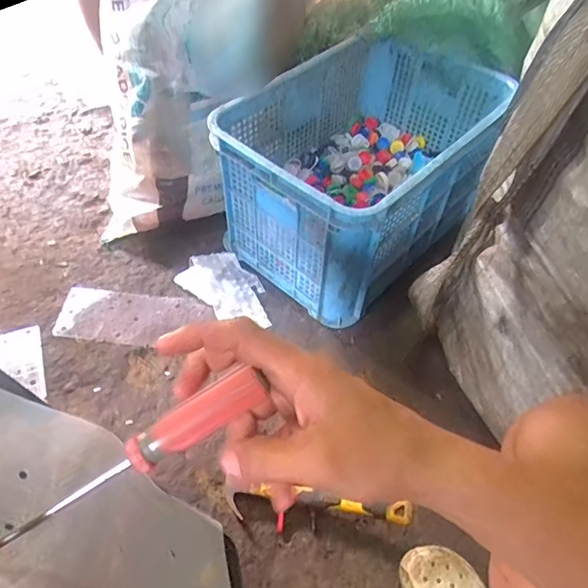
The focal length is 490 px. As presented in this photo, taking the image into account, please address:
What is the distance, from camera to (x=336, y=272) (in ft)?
2.750

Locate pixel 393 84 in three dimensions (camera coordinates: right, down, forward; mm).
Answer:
(215, -450, 1065)

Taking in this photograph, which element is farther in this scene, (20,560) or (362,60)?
(362,60)

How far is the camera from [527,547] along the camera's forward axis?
0.837ft

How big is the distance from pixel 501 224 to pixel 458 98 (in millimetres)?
431

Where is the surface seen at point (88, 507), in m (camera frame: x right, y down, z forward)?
(-0.159, 0.165, 0.382)

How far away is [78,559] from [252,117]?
2.435 ft

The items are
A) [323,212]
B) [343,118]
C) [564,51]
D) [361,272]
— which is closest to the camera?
[564,51]

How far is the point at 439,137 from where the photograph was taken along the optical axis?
1.079 meters

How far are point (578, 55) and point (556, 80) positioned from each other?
0.105ft

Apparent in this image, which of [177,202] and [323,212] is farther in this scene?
[177,202]

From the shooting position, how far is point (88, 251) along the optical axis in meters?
1.017

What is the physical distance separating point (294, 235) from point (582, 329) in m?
0.458

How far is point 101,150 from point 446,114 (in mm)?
807

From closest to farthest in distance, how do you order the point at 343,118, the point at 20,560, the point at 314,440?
the point at 314,440 < the point at 20,560 < the point at 343,118

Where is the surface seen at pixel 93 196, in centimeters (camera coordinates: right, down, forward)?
(-45.1, -22.0, 111.3)

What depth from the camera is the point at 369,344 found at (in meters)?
0.944

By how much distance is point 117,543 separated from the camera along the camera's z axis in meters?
0.401

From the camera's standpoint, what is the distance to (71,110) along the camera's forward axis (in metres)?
1.271

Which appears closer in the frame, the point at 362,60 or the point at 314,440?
the point at 314,440

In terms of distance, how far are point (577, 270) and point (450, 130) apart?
0.607 metres

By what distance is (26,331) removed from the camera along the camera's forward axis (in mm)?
890

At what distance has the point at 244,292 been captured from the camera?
3.257 ft
